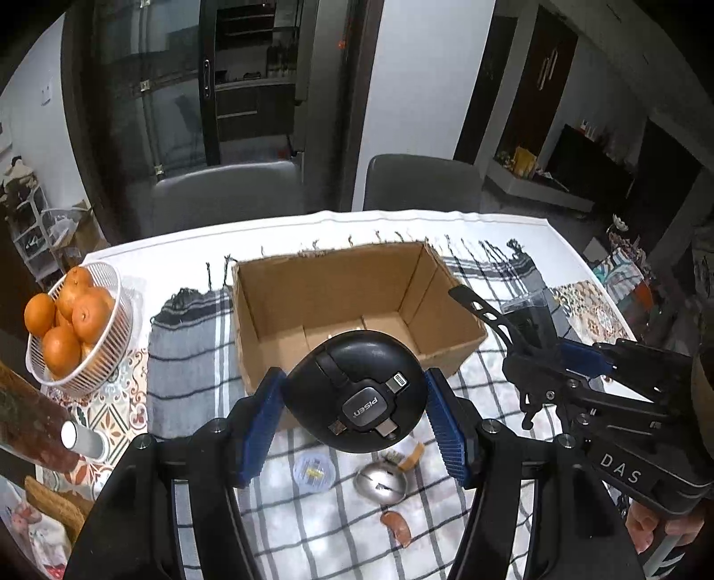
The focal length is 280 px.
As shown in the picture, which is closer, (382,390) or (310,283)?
(382,390)

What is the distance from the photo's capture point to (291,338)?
37.9cm

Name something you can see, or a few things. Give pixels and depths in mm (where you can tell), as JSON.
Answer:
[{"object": "small round tin", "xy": [381, 483], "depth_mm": 258}, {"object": "black round PISEN cable reel", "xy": [355, 397]}, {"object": "orange segment", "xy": [396, 528], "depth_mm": 239}]

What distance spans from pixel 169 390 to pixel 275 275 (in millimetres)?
232

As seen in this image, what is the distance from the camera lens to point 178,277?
1.442 feet

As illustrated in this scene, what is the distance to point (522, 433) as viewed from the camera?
13.05 inches

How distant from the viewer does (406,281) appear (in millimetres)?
381

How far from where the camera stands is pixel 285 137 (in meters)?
2.698

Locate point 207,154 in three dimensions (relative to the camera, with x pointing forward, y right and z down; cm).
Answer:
(112.4, -76.3, -77.4)

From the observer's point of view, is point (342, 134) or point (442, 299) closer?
point (442, 299)

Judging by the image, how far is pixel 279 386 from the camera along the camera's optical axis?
0.345ft

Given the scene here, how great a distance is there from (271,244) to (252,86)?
2859mm

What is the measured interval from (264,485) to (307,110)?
1.603 meters

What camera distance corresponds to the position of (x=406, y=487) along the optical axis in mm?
265

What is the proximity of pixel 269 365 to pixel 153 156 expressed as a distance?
1450 mm

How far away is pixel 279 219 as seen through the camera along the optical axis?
571 millimetres

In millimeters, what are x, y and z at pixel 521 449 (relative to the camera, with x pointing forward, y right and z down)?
(61, 49, 43)

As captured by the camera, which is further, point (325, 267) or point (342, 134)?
point (342, 134)
